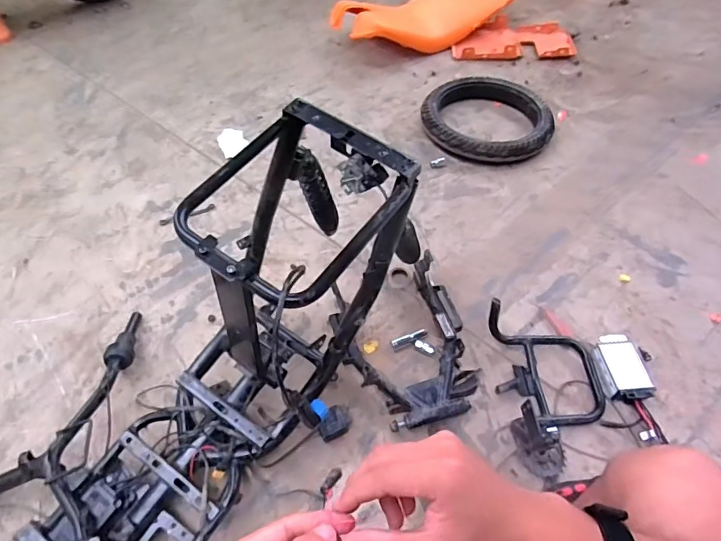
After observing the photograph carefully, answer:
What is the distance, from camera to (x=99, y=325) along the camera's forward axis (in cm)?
99.6

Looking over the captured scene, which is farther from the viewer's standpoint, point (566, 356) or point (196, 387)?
point (566, 356)

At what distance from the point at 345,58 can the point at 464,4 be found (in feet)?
1.540

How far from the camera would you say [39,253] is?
1112 mm

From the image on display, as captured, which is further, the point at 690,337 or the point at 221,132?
the point at 221,132

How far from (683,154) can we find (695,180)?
110 millimetres

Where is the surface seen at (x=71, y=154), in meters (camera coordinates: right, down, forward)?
(-0.802, -0.321, 1.322)

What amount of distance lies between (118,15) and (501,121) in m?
1.515

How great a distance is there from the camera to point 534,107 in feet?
4.783

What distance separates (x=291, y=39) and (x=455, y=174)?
869 mm

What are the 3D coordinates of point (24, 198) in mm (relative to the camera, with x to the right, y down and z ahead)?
(-867, -184, 1225)

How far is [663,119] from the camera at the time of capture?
1517 mm

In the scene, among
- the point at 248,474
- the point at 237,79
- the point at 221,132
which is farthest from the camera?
the point at 237,79

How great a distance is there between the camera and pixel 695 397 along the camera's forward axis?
37.01 inches

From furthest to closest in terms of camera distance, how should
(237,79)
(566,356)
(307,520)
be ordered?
(237,79)
(566,356)
(307,520)

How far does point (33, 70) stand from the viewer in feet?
5.222

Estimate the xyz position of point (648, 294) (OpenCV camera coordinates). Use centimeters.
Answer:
(63.5, 5.4, 107.3)

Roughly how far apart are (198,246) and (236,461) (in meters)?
0.409

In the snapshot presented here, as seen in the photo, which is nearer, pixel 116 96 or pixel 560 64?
pixel 116 96

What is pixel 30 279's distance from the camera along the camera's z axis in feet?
3.507

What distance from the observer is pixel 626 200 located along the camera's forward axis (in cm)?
127.3

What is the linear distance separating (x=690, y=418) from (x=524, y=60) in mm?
1305

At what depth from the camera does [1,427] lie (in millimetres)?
848
